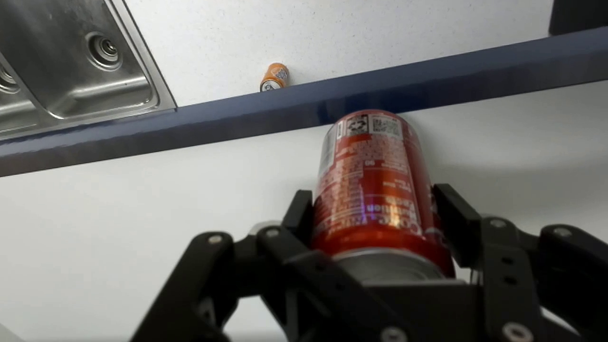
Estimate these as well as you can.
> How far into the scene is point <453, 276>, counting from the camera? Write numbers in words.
thirteen centimetres
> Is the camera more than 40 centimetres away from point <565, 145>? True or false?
false
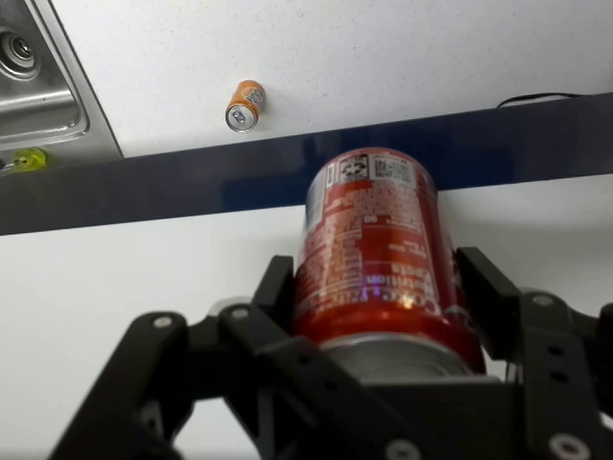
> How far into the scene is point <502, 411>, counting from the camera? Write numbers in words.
nine centimetres
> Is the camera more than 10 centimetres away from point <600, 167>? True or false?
true
